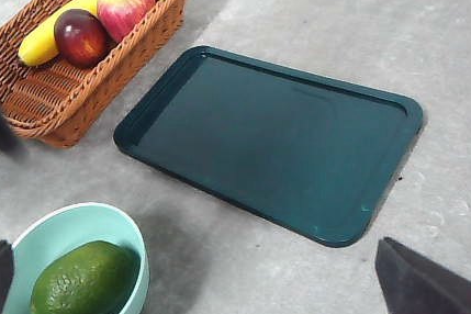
Q1. Checking: how far is the teal bowl at column 74, row 225 from my camera right now? No need to be exact.
A1. approx. 0.40m

Q2. Checking: how far is the dark tray at column 303, row 148 from my camera right now? No need to be exact.
A2. approx. 0.44m

Q3. Determine the left-right offset of the teal bowl at column 74, row 225 from the fingertips. No need to be exact.
A3. 0.10m to the left

